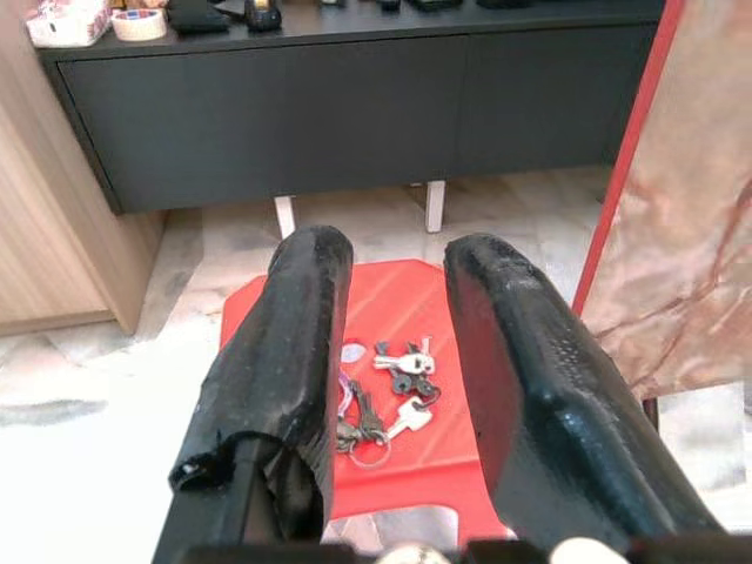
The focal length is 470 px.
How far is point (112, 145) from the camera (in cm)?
93.6
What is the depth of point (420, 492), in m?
0.39
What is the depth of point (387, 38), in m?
0.89
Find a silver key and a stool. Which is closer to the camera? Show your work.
Silver key: at (411, 417), depth ~ 40.1 cm
Stool: at (397, 296), depth ~ 52.0 cm
Depths: 40.1 < 52.0
Answer: silver key
